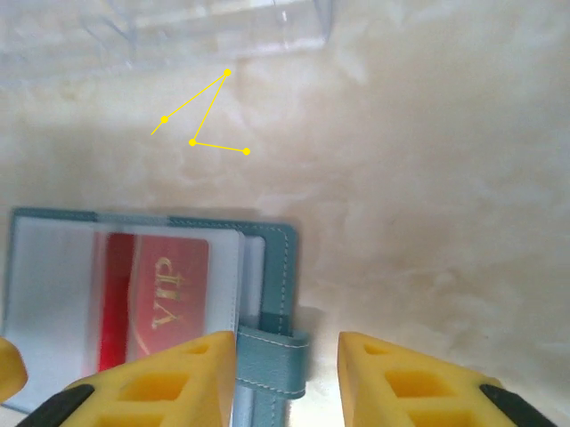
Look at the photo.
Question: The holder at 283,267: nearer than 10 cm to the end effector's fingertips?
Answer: yes

